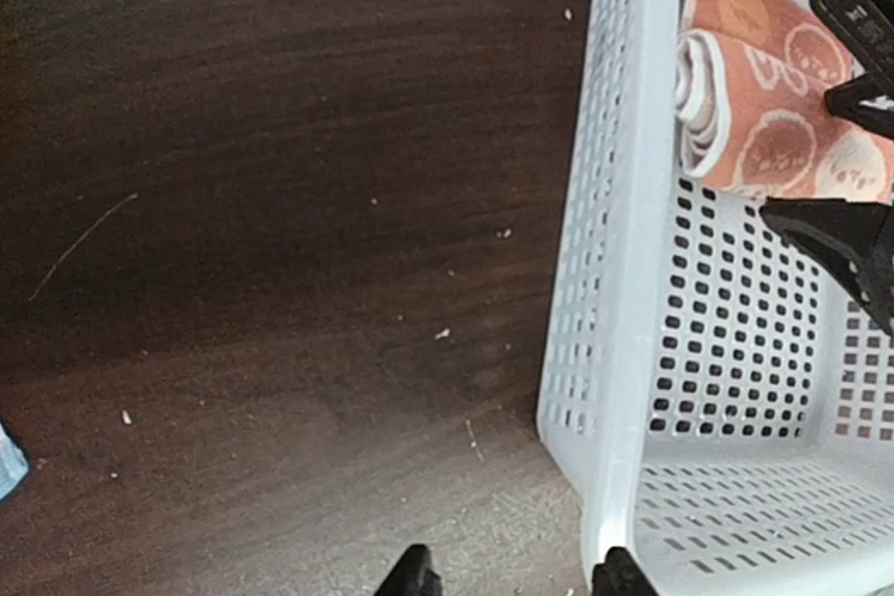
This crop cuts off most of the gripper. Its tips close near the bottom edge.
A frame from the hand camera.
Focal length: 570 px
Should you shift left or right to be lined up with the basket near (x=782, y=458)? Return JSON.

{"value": "right"}

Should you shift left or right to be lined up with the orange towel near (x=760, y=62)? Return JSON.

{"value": "right"}

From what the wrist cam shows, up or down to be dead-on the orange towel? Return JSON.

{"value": "up"}

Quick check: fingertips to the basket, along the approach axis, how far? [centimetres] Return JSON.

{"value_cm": 15.0}

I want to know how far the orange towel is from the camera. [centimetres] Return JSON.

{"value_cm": 23.8}

